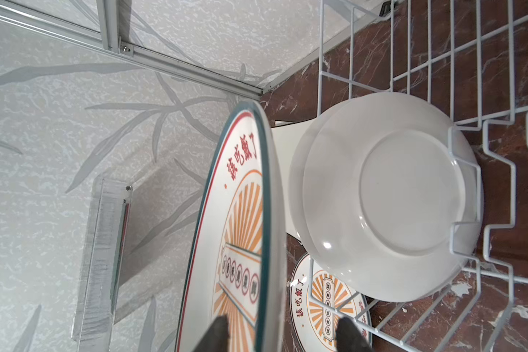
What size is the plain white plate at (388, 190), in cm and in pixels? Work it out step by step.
Actual size ≈ 19.2 cm
Edge pixels: (381, 93), (398, 300)
Size in pixels = sqrt((398 - 381)^2 + (300 - 93)^2) = 208 px
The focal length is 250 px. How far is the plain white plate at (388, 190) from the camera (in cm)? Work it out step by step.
Distance from the camera = focal length * actual size / size in pixels = 250 * 19.2 / 208 = 23.1 cm
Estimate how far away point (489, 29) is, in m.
0.270
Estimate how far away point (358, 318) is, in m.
0.377
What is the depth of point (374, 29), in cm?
40.9
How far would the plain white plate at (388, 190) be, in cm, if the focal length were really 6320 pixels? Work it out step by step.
Distance from the camera = focal length * actual size / size in pixels = 6320 * 19.2 / 208 = 583.4 cm
